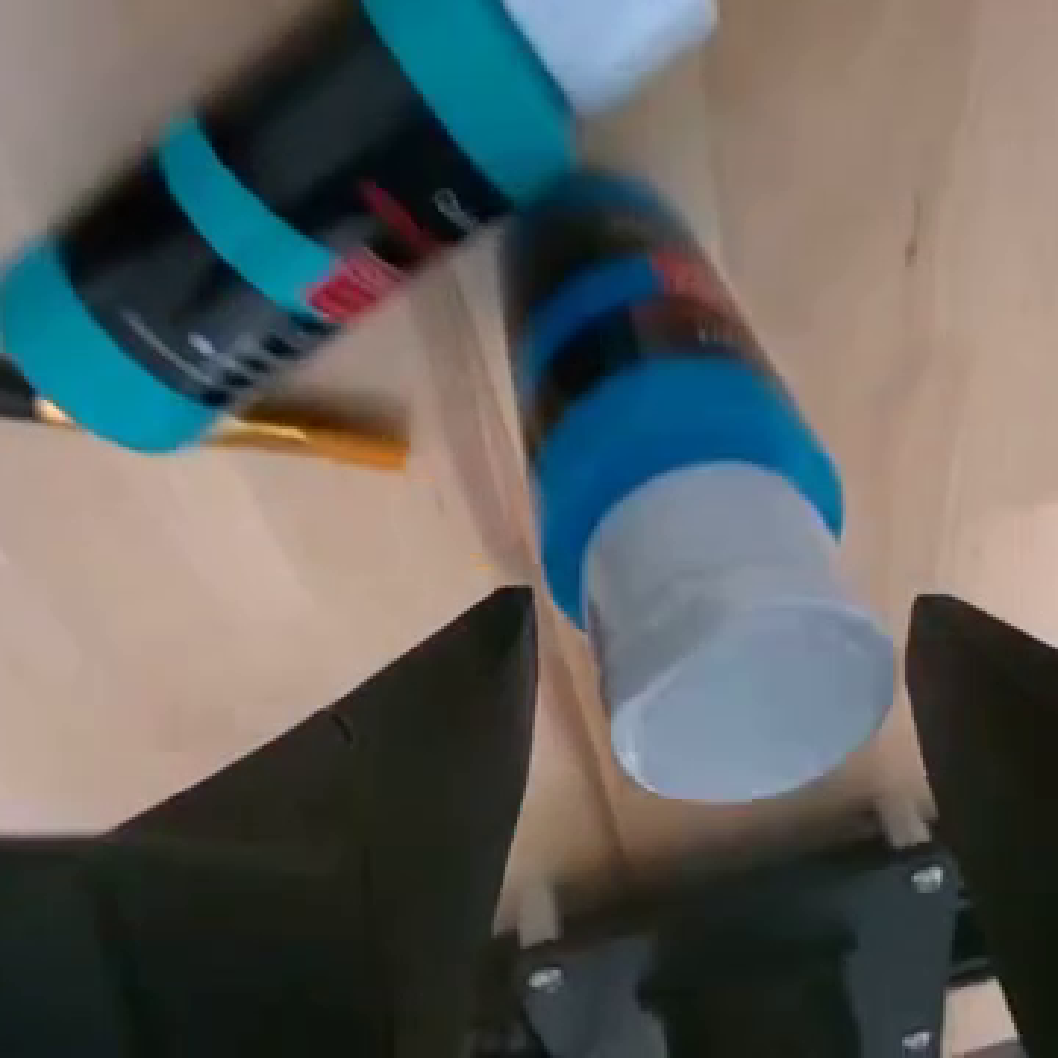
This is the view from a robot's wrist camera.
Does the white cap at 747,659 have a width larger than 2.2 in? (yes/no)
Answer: no
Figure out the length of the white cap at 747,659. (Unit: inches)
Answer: 1.3 in
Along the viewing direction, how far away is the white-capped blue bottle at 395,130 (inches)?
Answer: 4.6 in
